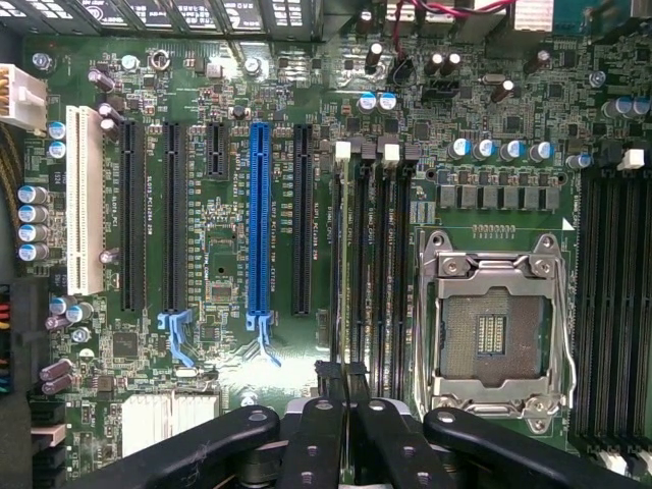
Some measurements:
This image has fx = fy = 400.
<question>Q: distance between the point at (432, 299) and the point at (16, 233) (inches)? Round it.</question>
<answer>Around 8 inches, point to point.</answer>
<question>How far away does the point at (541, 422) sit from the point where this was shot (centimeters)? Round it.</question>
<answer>Depth: 21 centimeters.</answer>
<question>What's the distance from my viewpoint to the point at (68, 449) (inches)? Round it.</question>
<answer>About 8 inches from the camera.</answer>
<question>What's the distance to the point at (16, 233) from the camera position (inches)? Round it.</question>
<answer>8 inches from the camera.</answer>
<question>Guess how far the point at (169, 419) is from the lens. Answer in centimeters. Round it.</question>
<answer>I'd estimate 20 centimeters.</answer>
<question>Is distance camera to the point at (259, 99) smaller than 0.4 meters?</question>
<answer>yes</answer>
